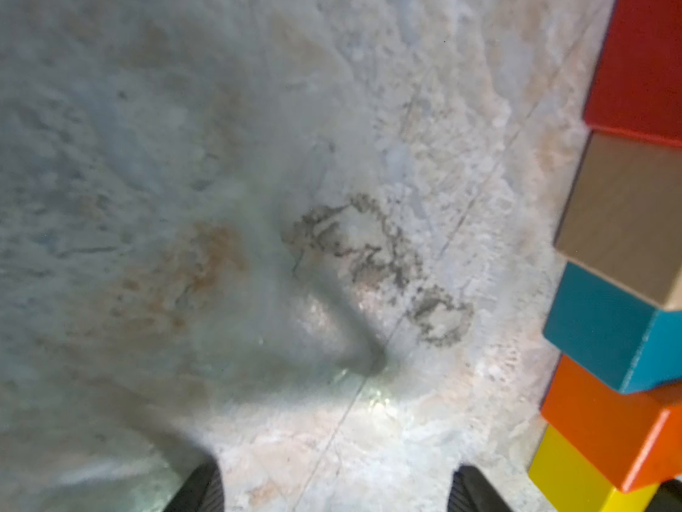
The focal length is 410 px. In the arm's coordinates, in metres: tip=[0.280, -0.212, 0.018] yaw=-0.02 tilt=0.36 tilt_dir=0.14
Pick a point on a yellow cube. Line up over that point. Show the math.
Yellow cube: pixel (592, 506)
Spot straight below the gripper: (319, 449)
Gap right in the picture ~ 0.078 m
Gap up in the picture ~ -0.027 m
Picture right, in the arm's axes = (cos(yaw), sin(yaw)) = (cos(-0.02), sin(-0.02)) = (1.000, -0.020)
Picture up, in the arm's axes = (-sin(yaw), cos(yaw)) = (0.020, 1.000)
Move = gap right * picture right + gap up * picture up = 0.078 * (1.000, -0.020) + (-0.027) * (0.020, 1.000) = (0.077, -0.029) m
Target = tip + move = (0.280, -0.212) + (0.077, -0.029) = (0.357, -0.241) m
Length of the move = sqrt(0.077**2 + (-0.029)**2) = 0.082 m
Lined up to begin with (within 0.02 m)? 0.082 >= 0.02, so no
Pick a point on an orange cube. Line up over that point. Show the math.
Orange cube: pixel (641, 435)
Spot straight below the gripper: (319, 449)
Gap right in the picture ~ 0.076 m
Gap up in the picture ~ 0.005 m
Picture right, in the arm's axes = (cos(yaw), sin(yaw)) = (cos(-0.02), sin(-0.02)) = (1.000, -0.020)
Picture up, in the arm's axes = (-sin(yaw), cos(yaw)) = (0.020, 1.000)
Move = gap right * picture right + gap up * picture up = 0.076 * (1.000, -0.020) + 0.005 * (0.020, 1.000) = (0.076, 0.003) m
Target = tip + move = (0.280, -0.212) + (0.076, 0.003) = (0.356, -0.209) m
Length of the move = sqrt(0.076**2 + 0.003**2) = 0.076 m
Lined up to begin with (within 0.02 m)? 0.076 >= 0.02, so no
